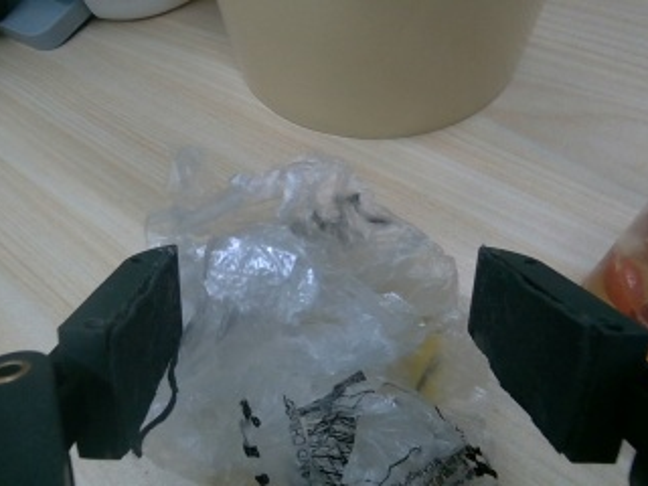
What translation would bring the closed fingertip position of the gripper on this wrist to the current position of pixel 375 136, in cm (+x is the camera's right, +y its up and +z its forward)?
(2.2, 5.1, 7.2)

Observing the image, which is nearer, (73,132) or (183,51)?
(73,132)

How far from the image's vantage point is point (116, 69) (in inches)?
8.55

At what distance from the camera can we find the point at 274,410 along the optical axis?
10.0 cm

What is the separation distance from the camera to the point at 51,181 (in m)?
0.18

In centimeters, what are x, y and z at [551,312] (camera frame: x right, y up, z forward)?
(3.7, -1.1, 7.5)

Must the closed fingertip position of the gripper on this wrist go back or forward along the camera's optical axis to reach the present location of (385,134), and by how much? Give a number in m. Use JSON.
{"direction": "forward", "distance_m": 0.071}

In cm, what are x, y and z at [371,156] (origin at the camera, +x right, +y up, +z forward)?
(1.9, 3.5, 18.1)

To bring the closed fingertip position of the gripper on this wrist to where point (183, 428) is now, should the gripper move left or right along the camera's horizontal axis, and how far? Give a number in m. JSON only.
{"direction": "left", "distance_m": 0.028}

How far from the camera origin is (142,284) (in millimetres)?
75

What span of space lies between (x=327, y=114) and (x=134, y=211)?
8.7cm

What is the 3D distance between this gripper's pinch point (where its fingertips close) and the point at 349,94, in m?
0.09

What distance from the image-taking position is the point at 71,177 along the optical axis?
0.18m

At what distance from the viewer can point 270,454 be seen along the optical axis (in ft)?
0.32

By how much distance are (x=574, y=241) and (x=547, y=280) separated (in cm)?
8.9

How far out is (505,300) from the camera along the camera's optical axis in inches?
3.46

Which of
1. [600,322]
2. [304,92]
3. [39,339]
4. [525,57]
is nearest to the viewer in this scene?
[600,322]

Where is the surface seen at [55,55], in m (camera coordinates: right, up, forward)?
(-0.146, 0.102, 0.226)

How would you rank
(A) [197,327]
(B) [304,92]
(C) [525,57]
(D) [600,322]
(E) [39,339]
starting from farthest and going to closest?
(C) [525,57], (B) [304,92], (E) [39,339], (A) [197,327], (D) [600,322]

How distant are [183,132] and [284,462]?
0.15 metres

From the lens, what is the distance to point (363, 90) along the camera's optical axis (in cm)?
16.6

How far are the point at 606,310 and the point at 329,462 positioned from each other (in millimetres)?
63

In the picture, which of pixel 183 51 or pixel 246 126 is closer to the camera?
pixel 246 126

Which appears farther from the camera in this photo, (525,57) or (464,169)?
(525,57)

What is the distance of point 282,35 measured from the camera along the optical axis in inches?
6.19

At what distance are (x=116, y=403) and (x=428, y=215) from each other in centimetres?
12.8

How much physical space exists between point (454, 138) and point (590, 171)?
0.167ft
